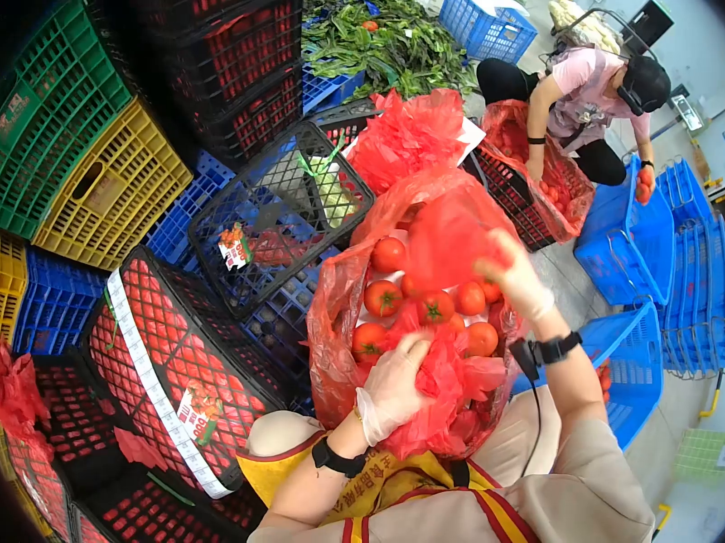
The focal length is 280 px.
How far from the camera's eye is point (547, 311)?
0.31m

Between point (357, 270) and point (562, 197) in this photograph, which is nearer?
point (357, 270)

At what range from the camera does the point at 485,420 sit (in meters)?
0.46

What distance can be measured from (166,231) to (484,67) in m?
1.28

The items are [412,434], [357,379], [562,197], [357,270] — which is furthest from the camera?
[562,197]

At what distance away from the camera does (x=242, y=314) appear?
707 millimetres

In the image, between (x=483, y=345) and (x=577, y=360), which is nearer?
(x=577, y=360)

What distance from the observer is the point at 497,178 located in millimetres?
878

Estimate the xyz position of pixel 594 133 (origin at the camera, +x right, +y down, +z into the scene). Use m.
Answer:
(0.974, -0.606, 0.766)

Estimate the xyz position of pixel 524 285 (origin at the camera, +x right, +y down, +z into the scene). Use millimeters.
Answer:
(217, 18, 329)

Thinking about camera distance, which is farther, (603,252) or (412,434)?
(603,252)

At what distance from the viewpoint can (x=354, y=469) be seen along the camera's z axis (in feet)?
0.91

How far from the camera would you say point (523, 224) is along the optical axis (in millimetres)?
920

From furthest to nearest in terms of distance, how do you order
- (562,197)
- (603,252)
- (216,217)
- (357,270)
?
(562,197) > (603,252) > (216,217) > (357,270)

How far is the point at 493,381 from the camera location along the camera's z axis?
0.29 m

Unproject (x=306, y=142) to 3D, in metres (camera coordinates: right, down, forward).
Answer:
(-0.153, -0.343, 0.675)

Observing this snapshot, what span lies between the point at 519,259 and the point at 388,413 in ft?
0.86

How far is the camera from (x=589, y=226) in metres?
0.93

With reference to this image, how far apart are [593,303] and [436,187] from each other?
3.855 feet

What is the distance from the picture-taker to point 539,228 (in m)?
0.86

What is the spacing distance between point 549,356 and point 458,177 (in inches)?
11.74

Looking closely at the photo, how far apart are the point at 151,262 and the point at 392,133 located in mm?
702

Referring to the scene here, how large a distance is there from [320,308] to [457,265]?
0.21 meters
